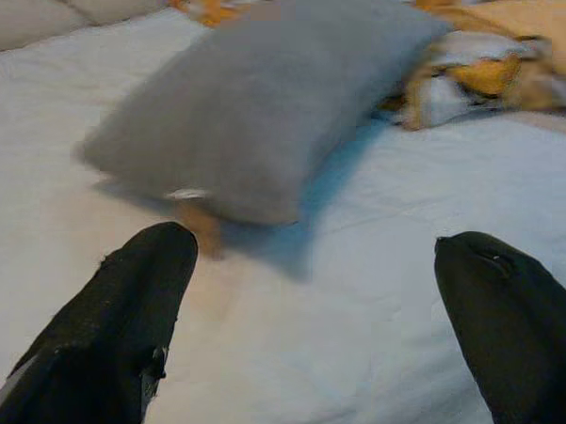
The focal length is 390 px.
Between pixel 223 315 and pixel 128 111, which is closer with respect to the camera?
pixel 223 315

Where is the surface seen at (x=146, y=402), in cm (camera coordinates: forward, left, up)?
(7.3, 2.6, -3.7)

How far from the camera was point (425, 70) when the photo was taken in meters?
0.495

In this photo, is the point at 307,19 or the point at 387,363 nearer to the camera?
the point at 387,363

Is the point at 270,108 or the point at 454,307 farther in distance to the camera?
the point at 270,108

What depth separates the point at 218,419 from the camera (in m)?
0.262

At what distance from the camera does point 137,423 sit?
70 mm

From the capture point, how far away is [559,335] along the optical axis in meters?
0.062

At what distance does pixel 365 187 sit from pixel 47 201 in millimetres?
356

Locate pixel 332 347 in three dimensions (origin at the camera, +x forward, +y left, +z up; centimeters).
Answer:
(29.6, -3.9, -10.6)

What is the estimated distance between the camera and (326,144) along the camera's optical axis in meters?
0.353

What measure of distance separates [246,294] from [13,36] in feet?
3.333

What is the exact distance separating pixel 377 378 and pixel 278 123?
0.214 meters

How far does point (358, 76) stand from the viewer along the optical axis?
391 mm

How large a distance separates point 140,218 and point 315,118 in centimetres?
20.6

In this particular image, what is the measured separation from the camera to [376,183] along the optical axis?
42.0cm

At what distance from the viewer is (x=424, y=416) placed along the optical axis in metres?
0.305

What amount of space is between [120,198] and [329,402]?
0.302 metres

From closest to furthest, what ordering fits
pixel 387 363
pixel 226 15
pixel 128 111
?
pixel 387 363, pixel 128 111, pixel 226 15

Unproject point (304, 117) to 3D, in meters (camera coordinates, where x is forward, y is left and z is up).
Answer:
(0.327, -0.018, 0.080)

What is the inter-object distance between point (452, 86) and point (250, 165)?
0.318 meters

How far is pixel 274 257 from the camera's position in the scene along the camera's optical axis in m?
0.351

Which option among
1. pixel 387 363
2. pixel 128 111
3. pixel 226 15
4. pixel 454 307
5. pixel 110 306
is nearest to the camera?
pixel 110 306
